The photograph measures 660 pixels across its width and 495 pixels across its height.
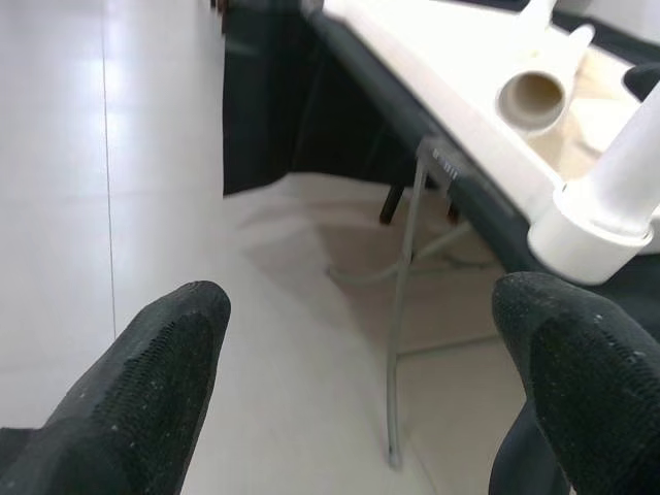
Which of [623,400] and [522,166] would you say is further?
[522,166]

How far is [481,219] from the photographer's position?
0.322 meters

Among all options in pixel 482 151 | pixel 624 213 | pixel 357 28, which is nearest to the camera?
pixel 624 213

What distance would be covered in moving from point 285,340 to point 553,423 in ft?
2.983

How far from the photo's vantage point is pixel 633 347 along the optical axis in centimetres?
6.5

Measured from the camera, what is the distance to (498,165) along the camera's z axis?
13.17 inches

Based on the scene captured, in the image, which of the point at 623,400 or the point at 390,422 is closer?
the point at 623,400

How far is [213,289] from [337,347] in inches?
35.49

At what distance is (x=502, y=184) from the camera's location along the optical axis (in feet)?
1.076

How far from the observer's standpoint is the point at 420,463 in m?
0.830

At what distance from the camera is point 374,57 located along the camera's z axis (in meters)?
0.521

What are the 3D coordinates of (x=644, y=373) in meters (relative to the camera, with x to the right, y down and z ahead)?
(0.046, 0.018, 0.061)

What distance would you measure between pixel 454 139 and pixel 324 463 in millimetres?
676

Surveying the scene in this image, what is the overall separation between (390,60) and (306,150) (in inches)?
16.86

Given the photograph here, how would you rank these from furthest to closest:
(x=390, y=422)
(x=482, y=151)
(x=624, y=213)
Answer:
(x=390, y=422)
(x=482, y=151)
(x=624, y=213)

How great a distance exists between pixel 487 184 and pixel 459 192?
0.89 inches

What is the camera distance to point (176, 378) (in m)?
0.071

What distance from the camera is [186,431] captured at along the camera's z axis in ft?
0.238

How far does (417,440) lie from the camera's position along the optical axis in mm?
857

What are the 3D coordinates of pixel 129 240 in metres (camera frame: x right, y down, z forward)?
(-0.528, -0.020, 1.087)

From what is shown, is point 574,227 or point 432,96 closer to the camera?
point 574,227

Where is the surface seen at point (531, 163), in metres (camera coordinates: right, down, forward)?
(0.146, -0.062, 0.304)

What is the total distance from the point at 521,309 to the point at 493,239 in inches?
9.30
